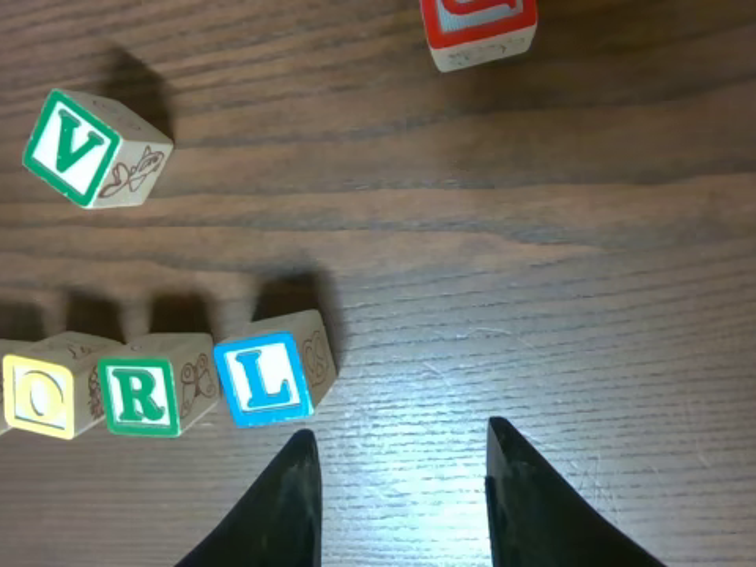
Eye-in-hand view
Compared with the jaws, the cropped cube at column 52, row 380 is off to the left.
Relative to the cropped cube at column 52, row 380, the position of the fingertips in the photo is lower.
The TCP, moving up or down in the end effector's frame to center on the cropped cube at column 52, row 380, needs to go 0.040 m down.
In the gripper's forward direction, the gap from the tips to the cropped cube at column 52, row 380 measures 0.083 m.
